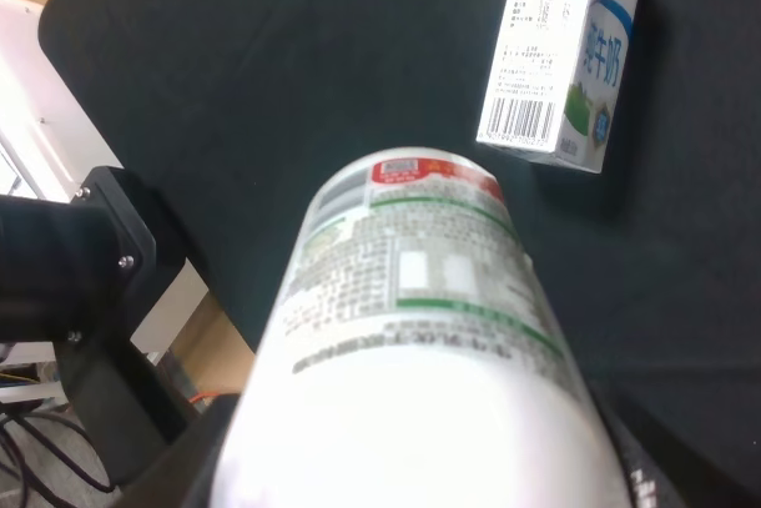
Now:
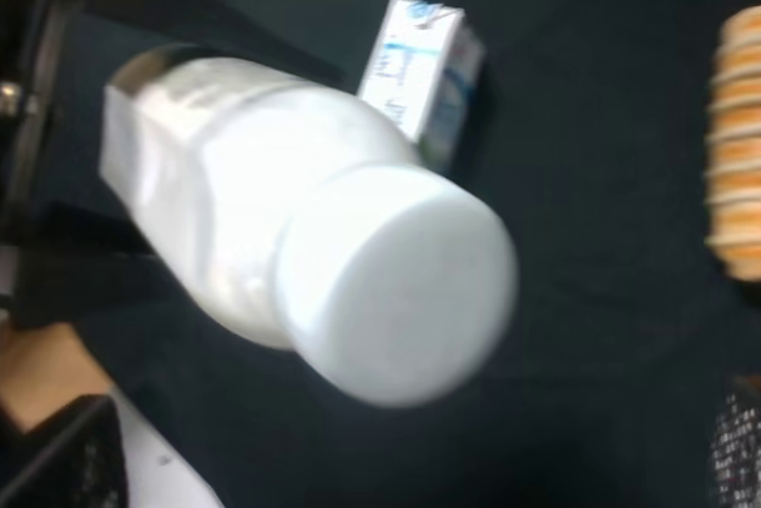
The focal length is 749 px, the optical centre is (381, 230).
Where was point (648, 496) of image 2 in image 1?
out of view
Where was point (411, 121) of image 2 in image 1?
[562, 70]
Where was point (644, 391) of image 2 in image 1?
out of view
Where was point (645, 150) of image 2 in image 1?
out of view
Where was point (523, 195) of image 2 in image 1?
[716, 137]
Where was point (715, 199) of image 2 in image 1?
out of view
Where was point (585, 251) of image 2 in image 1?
out of view
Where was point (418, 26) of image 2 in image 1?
out of view
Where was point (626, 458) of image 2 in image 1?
out of view
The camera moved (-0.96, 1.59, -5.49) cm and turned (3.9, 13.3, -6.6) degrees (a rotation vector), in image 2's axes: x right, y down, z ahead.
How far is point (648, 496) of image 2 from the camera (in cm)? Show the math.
Match in image 1: out of view, so can't triangulate
Depth by eye: about 40.3 cm
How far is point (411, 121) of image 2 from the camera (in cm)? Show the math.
Match in image 1: (562, 70)
Lens distortion: small
Corrected for the turn = (562, 70) rotated by (-3.9, -13.3, 6.6) degrees = (397, 138)
Shift in y = 138 - 121 = 17 px
Pixels from centre = 138 - 230 = -92 px
Depth = (focal length * move down - pixels from centre * move ahead) / shift = (749 * 1.59 - (-92) * (-5.49)) / 17 = (1190.91 - 505.08) / 17 = 685.83 / 17 = 40.3 cm
